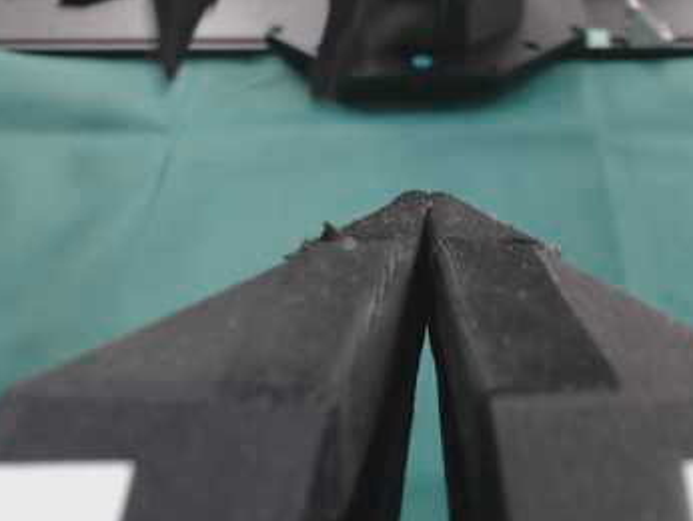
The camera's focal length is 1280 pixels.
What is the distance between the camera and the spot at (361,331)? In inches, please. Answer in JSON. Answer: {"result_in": 3.0}
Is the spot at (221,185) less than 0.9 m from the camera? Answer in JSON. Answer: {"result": true}
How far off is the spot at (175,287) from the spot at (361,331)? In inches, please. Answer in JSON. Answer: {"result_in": 17.7}
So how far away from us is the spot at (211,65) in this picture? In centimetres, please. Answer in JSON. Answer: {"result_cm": 66.3}
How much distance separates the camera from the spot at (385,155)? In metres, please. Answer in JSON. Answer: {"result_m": 0.598}
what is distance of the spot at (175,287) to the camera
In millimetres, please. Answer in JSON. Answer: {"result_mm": 520}
